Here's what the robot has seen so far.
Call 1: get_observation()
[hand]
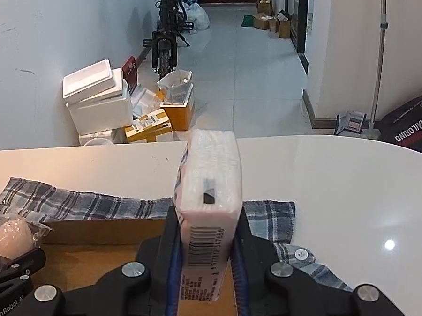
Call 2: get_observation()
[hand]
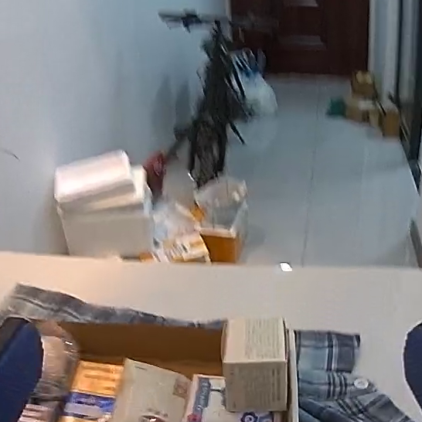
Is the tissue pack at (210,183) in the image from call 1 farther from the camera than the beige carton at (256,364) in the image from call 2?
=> no
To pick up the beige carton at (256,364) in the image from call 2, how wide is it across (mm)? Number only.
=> 43
